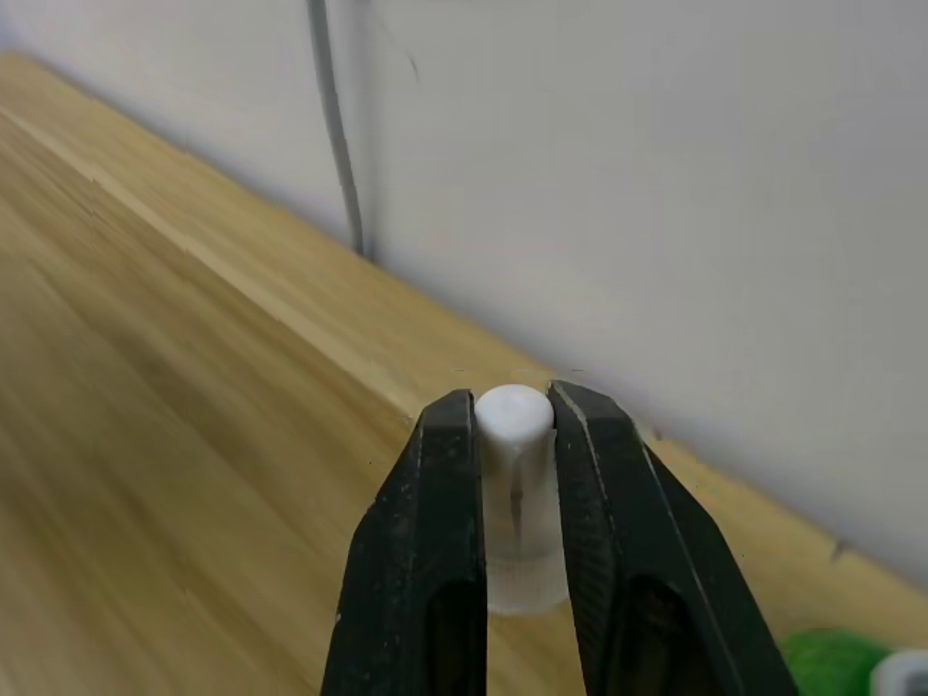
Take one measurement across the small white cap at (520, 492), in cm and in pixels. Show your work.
True span ≈ 4.2 cm
Edges: (513, 384), (528, 612)
Apparent span = √((528 - 513)² + (612 - 384)²) = 228 px
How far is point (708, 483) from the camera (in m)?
0.217
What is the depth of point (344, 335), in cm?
26.6
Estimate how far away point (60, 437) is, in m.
0.232
